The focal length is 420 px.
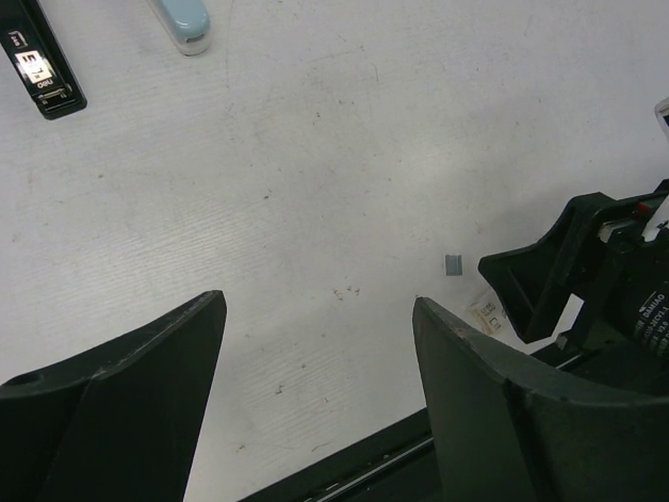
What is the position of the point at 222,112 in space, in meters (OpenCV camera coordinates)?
(-0.091, -0.112, 0.340)

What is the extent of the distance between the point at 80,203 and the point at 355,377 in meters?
0.251

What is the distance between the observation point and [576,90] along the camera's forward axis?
425 mm

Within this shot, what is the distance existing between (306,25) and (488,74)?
0.586 ft

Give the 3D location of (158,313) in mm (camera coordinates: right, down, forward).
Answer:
(-133, 47, 313)

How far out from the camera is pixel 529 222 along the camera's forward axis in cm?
39.7

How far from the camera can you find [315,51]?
0.364 meters

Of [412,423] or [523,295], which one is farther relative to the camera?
[412,423]

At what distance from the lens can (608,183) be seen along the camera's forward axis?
42.3 cm

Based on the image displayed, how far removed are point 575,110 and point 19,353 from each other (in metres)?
0.529

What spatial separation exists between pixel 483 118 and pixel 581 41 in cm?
15.2

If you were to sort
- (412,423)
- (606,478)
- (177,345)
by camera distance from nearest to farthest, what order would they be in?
1. (606,478)
2. (177,345)
3. (412,423)

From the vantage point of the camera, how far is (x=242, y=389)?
321mm

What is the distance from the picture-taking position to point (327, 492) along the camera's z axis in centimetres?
32.8

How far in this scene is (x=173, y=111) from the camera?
33.1cm

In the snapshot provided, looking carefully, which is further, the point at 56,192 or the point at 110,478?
the point at 56,192

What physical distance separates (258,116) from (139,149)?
3.83 inches

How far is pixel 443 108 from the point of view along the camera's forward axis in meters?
0.387

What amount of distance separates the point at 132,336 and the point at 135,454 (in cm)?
2.8

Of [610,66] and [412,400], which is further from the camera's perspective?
[610,66]

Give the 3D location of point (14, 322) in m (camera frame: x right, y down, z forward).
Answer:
(-0.226, 0.050, 0.290)

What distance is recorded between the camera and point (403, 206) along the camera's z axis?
1.208 ft

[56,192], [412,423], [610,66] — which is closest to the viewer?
[56,192]
